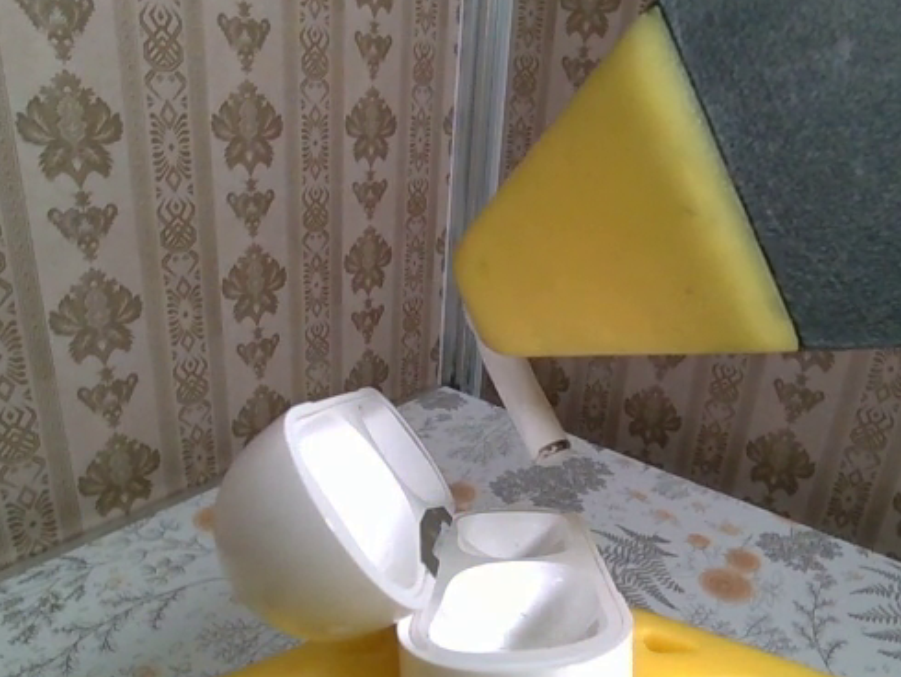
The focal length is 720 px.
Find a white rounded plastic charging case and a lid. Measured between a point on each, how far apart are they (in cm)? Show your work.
White rounded plastic charging case: pixel (515, 635), depth: about 7.3 cm
Lid: pixel (322, 504), depth: about 5.5 cm
Offset across the image: about 2.3 cm
Depth offset = 7.3 - 5.5 = 1.8 cm
Straight-line distance = sqrt(offset across the image^2 + depth offset^2) = sqrt(2.3^2 + 1.8^2) = 2.9 cm
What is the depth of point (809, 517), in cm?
71.3
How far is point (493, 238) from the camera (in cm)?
8.4
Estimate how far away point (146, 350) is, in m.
0.58
